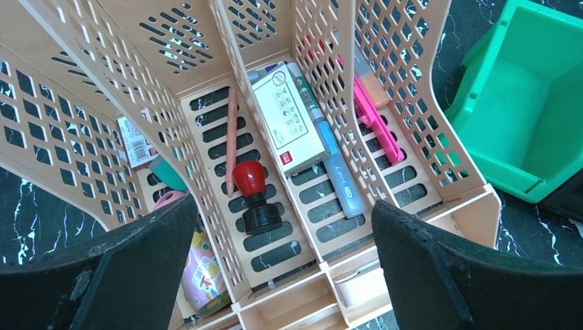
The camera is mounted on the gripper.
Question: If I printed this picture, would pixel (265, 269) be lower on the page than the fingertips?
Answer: Yes.

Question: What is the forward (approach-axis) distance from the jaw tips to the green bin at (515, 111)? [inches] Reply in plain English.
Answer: The approach-axis offset between the TCP and the green bin at (515, 111) is 8.0 inches.

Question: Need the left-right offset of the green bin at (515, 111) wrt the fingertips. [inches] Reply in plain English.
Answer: Laterally, the green bin at (515, 111) lies away from the gripper tips by 11.2 inches to the right.

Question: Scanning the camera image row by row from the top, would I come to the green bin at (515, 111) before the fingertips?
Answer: Yes.

